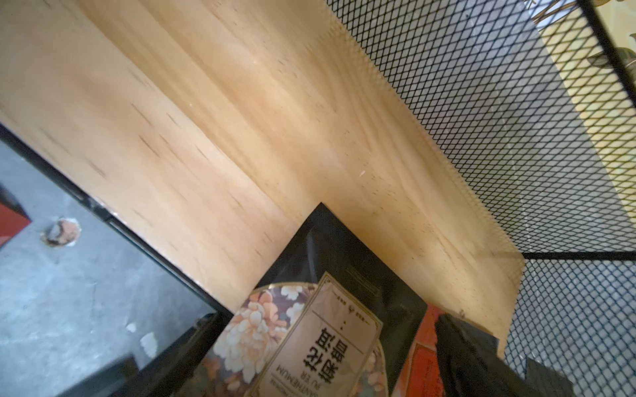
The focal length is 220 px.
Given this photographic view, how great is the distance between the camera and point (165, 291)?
0.09m

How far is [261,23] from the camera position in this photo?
0.14 meters

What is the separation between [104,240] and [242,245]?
0.05 meters

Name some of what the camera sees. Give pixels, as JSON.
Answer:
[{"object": "beige sachet", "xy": [309, 343]}]

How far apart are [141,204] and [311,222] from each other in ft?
0.25

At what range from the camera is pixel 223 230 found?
10.7 cm

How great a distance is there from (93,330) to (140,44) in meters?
0.12

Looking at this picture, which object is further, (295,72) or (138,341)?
(295,72)

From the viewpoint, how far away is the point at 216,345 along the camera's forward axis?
0.251 feet

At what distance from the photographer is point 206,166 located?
0.11 metres

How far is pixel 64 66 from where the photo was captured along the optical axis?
0.302 feet

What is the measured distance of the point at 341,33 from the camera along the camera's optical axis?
162 mm

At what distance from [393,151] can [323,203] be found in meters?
0.07

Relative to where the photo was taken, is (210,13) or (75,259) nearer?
(75,259)

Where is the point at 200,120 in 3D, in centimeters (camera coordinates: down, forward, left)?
(-3.7, 11.1, 6.2)

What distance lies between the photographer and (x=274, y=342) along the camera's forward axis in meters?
0.07

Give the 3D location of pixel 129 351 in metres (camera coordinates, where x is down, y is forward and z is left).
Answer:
(0.054, 0.085, 0.075)
